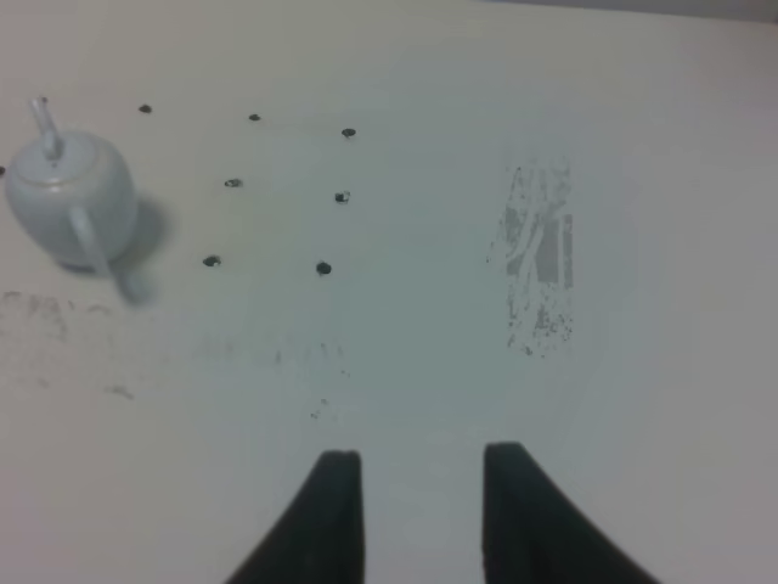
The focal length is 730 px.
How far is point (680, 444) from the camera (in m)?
0.39
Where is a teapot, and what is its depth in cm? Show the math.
Location: (67, 196)
Edge pixels: (36, 242), (102, 138)
Span in pixels = sqrt((102 - 36)^2 + (242 - 138)^2) = 123 px
Real span: about 7.2 cm
Depth = focal length * real span / span in pixels = 730 * 7.2 / 123 = 42.7 cm
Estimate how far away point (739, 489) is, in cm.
37.0
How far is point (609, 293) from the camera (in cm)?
45.3
